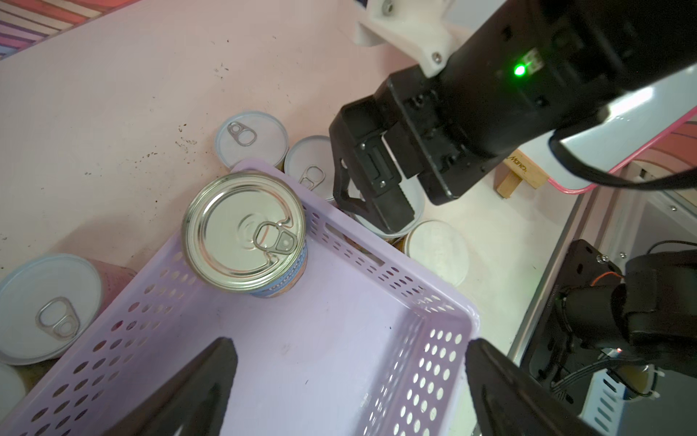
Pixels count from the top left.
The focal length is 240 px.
1. What is the distance between the camera and the surface at (410, 320)?
Close to 0.278 metres.
2. Guess how far the surface at (171, 101) is from the lens.
Approximately 0.329 metres.
3. Range to the surface at (632, 288)?
About 0.229 metres from the camera.
